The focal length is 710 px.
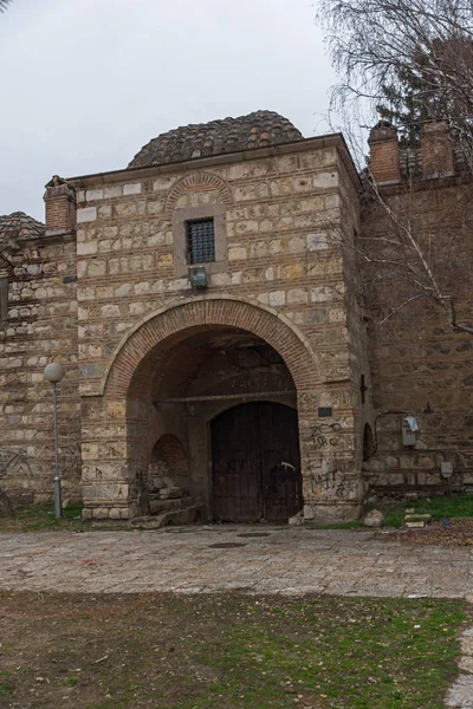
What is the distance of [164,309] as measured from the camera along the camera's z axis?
11.4 m

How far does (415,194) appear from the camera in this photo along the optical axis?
12586mm

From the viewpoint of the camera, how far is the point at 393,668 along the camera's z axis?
13.5ft

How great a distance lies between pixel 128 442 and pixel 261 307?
3079mm

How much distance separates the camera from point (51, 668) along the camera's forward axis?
4.43 m

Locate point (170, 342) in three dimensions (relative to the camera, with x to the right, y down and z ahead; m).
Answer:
(-1.08, -0.20, 11.65)

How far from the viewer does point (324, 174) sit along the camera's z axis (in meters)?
11.0

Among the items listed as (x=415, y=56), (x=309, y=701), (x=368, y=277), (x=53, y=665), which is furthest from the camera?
(x=368, y=277)

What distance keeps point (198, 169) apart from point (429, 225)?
4073 millimetres

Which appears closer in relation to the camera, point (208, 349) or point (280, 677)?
point (280, 677)

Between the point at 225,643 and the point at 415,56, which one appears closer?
the point at 225,643

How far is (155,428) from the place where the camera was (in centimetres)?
1238

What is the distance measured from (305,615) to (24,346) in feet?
33.9

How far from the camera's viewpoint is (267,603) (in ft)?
18.7

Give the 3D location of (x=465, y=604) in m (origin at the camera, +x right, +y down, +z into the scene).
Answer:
(1.73, 1.89, 5.36)

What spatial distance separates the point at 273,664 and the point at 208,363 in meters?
9.48

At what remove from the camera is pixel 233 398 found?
41.5 ft

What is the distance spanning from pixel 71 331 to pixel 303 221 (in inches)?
212

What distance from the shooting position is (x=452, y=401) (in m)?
12.2

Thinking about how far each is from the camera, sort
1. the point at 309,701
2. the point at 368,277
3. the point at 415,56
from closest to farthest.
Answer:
1. the point at 309,701
2. the point at 415,56
3. the point at 368,277

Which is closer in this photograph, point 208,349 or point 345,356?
point 345,356

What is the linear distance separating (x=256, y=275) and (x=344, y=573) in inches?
215

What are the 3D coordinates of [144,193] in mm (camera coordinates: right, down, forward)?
(-1529, -2694, 11820)
